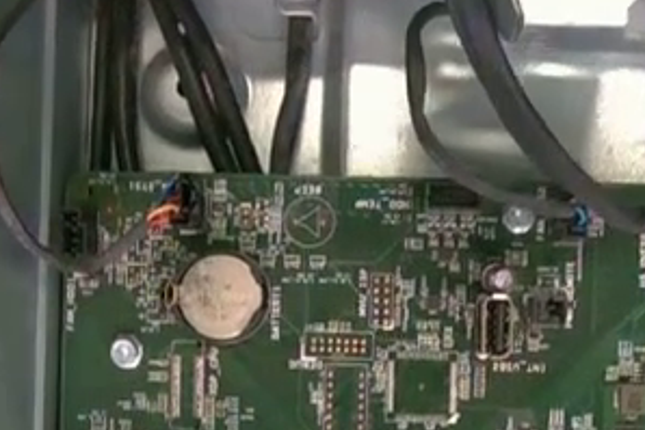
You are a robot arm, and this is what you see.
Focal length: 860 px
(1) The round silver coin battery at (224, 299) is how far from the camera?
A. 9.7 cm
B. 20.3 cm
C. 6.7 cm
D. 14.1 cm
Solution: B
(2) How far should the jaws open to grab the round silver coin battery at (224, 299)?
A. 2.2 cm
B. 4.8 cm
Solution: A
